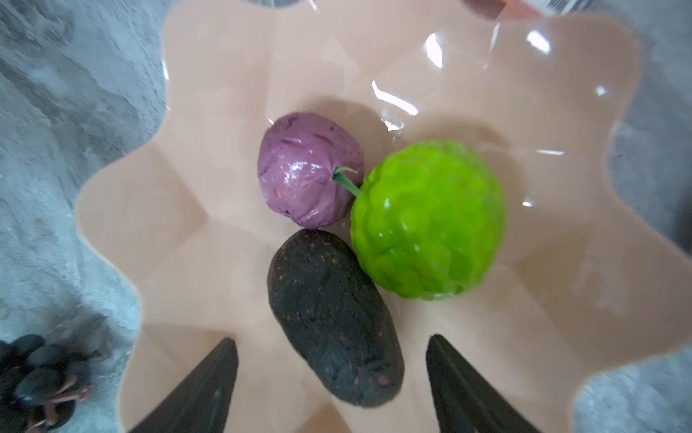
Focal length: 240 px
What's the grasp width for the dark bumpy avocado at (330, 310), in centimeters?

4.7 cm

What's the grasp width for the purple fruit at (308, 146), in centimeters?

4.2 cm

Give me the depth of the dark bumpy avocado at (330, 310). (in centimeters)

11.0 cm

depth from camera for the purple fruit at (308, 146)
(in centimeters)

10.6 cm

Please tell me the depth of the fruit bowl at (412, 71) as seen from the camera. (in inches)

5.0 in

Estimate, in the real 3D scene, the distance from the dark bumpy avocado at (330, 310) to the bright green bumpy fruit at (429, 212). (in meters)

0.060 m

